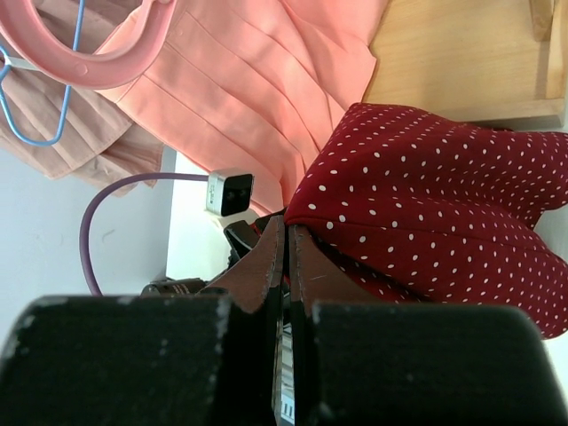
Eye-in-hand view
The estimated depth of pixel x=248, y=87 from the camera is 434 mm.
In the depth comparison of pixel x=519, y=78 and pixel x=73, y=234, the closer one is pixel x=519, y=78.
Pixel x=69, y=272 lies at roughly 703 mm from the camera.
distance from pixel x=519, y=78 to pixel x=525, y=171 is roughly 168 mm
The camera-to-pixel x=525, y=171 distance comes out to 290 mm.
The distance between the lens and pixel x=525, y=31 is 390 mm.
